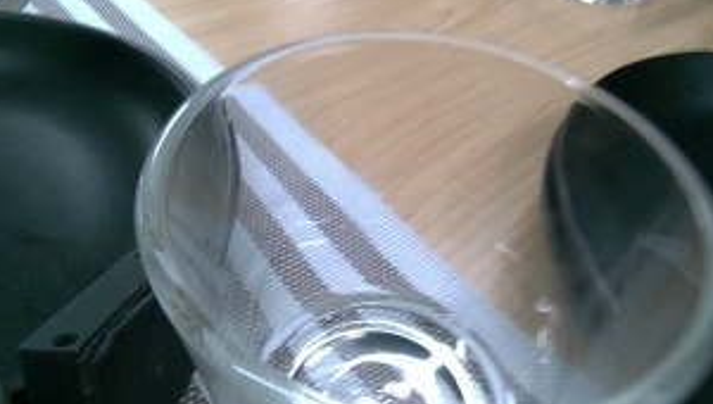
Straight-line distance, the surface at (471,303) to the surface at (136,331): 4.2 in.
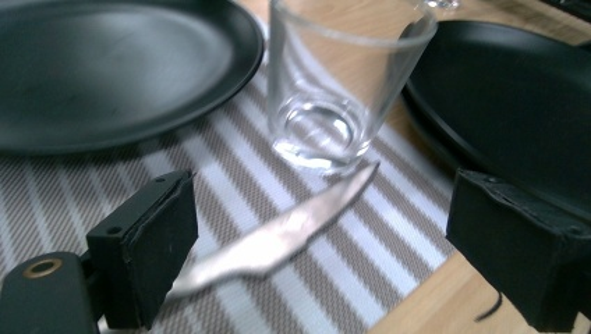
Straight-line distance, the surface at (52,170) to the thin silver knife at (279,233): 4.7 in.
